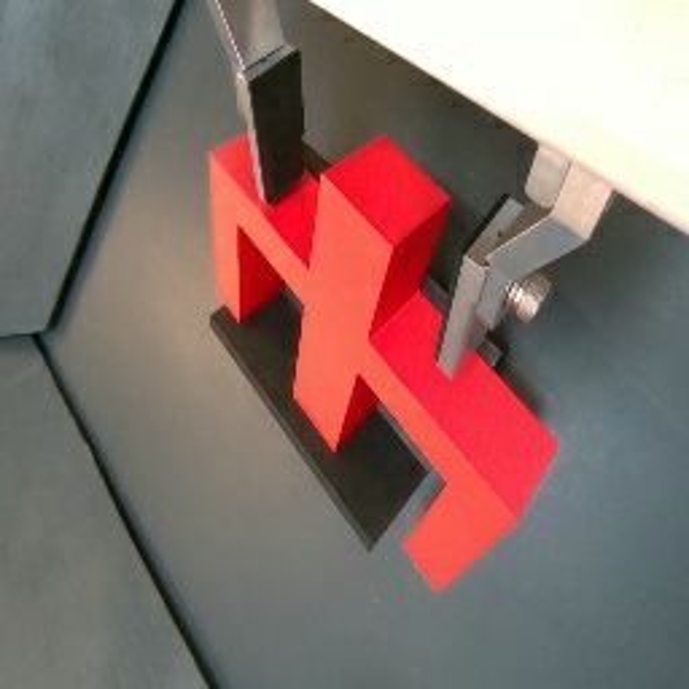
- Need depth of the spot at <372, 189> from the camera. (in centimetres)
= 12.9
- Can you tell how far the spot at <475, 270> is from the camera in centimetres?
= 10.9
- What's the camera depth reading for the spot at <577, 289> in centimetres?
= 18.1
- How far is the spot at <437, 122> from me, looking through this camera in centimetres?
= 20.7
